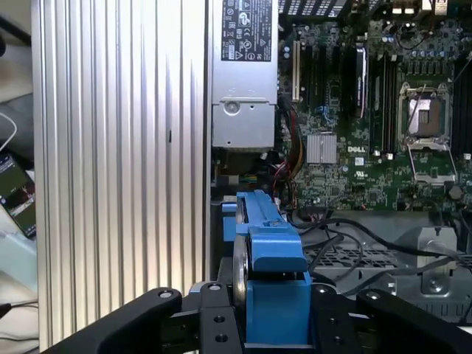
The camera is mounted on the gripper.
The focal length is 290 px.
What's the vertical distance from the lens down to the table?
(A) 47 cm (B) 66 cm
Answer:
(A)
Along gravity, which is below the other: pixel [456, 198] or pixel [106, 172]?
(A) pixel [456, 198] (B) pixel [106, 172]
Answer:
(B)
